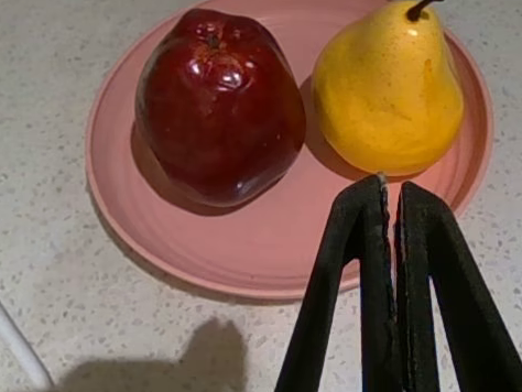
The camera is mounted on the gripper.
**Question:** In a left-right mirrored copy of the photo, which side of the dark red apple is the yellow pear on, left or right?
**Answer:** Left

**Question:** If a crop mistakenly cut the yellow pear out of the photo, which half was kept, left or right?
**Answer:** Left

